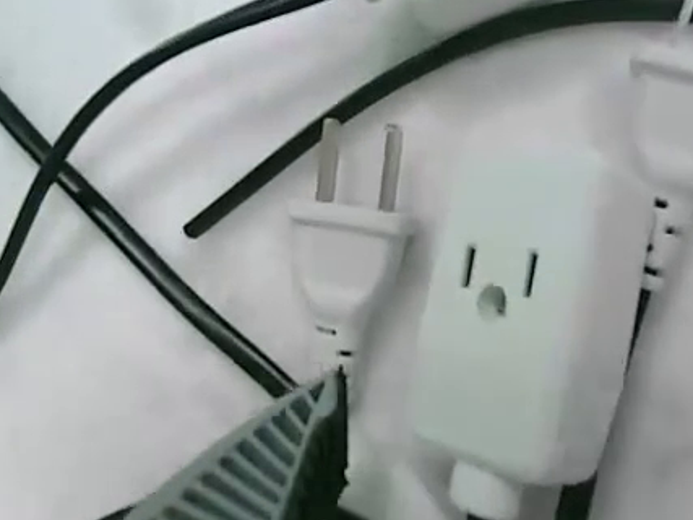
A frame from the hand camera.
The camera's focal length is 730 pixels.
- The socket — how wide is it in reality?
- 1.3 in.
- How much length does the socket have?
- 2.3 in.
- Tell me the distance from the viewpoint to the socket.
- 4.4 in.
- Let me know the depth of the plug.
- 5.3 in.
